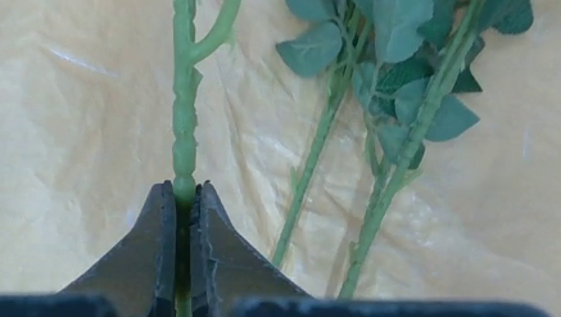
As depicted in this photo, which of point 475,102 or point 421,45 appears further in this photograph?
point 475,102

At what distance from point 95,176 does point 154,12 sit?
4.00 inches

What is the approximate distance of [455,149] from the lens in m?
0.33

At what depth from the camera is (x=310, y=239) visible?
0.30m

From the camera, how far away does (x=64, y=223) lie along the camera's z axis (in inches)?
11.09

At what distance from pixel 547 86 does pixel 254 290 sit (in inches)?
12.18

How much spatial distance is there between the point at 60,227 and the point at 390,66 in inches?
7.43

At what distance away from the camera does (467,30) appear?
0.29 metres

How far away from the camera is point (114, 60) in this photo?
11.90 inches

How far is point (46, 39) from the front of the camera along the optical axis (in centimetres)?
29.1

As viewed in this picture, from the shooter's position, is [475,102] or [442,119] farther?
[475,102]

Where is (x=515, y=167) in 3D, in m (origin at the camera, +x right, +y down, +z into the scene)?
(0.126, 0.004, 0.328)

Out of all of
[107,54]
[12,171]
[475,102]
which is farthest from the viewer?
[475,102]

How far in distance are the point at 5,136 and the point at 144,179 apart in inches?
3.07

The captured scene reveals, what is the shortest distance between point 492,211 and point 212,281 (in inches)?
10.47

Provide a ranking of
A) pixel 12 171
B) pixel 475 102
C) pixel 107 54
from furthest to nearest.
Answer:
pixel 475 102, pixel 107 54, pixel 12 171

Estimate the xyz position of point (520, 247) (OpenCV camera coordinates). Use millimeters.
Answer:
(123, 46, 315)

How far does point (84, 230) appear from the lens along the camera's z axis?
28.4 cm

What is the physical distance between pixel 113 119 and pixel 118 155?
0.02m

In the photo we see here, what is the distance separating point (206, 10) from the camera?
31.9cm

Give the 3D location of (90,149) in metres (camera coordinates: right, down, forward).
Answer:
(-0.103, -0.005, 0.290)

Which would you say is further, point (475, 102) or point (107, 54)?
point (475, 102)

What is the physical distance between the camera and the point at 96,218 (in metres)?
0.29
